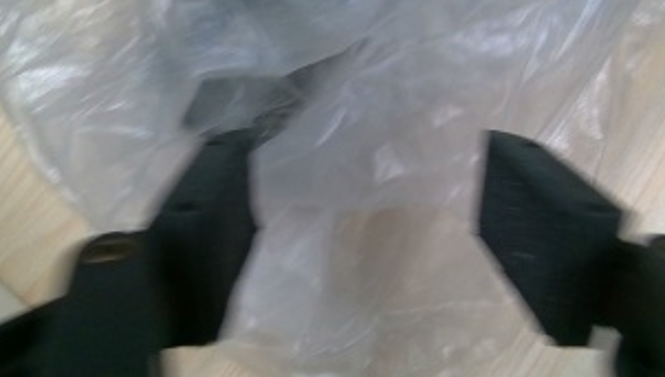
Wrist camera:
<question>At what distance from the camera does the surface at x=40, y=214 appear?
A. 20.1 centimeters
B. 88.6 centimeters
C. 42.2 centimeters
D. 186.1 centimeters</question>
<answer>A. 20.1 centimeters</answer>
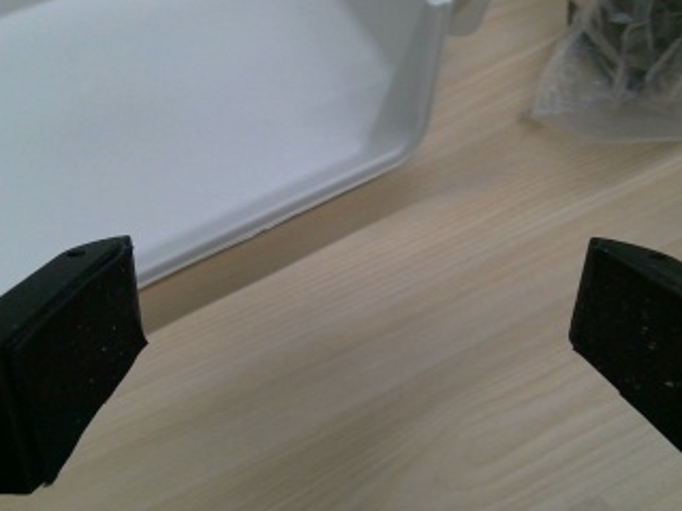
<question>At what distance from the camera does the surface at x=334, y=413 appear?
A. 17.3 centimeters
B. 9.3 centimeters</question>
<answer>A. 17.3 centimeters</answer>
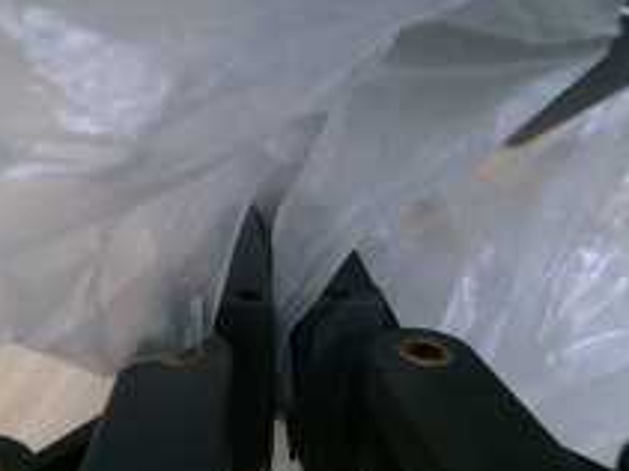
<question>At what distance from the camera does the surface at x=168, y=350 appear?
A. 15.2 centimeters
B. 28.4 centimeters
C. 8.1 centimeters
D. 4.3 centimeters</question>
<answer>C. 8.1 centimeters</answer>
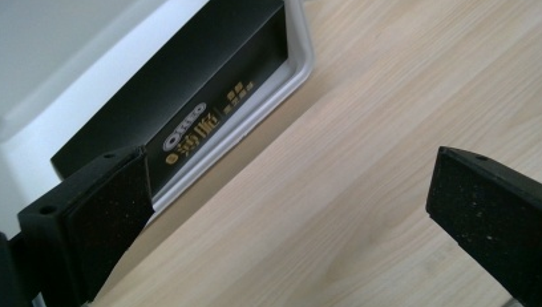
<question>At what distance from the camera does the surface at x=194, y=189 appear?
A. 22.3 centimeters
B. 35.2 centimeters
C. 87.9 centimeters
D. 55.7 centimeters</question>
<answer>A. 22.3 centimeters</answer>
